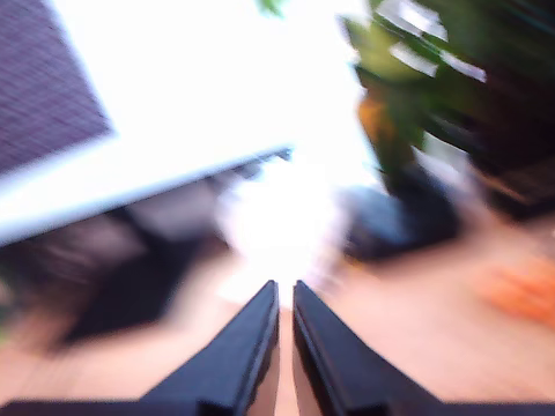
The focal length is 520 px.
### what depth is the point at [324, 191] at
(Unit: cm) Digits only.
48.6

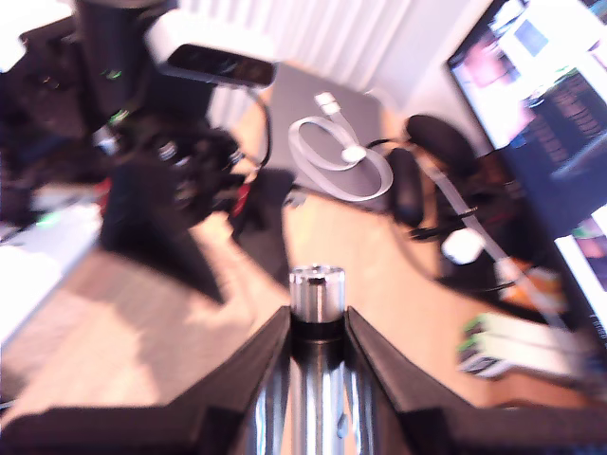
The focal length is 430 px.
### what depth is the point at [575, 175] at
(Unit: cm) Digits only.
56.1

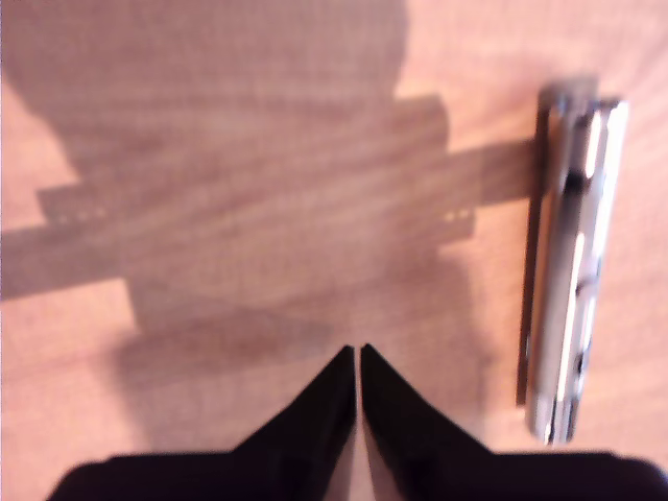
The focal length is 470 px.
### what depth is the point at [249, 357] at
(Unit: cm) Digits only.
14.5

